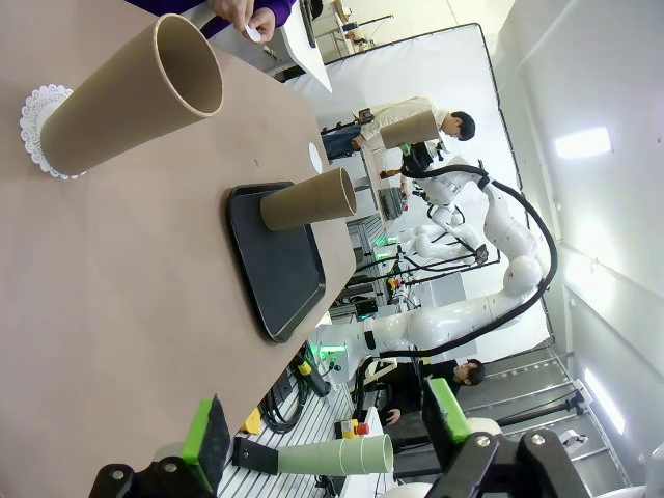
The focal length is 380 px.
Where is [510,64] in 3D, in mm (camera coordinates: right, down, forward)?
(2070, -2149, 3488)

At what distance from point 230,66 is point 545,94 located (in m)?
3.652

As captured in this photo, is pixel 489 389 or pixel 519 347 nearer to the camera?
pixel 519 347

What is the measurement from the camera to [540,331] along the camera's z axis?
2996 mm

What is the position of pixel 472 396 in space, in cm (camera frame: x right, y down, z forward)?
(170.2, 163.0, 394.9)

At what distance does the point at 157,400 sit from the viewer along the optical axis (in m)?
0.322

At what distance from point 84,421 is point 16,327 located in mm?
92

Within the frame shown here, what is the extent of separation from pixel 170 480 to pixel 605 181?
345.1 centimetres

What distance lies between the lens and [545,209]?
12.302ft

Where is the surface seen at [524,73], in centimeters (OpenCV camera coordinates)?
(218.8, -202.4, 341.2)

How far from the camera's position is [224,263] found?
0.516 metres

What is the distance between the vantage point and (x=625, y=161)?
83.92 inches

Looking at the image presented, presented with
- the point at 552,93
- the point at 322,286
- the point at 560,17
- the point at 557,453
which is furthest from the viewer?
the point at 552,93

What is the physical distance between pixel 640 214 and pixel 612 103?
851 millimetres

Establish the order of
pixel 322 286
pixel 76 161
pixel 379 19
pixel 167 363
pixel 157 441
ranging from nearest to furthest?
pixel 76 161 < pixel 157 441 < pixel 167 363 < pixel 322 286 < pixel 379 19

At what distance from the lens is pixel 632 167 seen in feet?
6.726

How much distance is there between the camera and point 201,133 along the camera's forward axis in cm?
52.2

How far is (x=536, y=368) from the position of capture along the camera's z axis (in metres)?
4.076

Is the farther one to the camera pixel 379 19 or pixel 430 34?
pixel 379 19

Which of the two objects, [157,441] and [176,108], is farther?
[157,441]

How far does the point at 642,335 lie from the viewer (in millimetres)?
2234

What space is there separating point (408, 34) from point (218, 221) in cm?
405.1

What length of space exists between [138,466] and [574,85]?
3.614 m
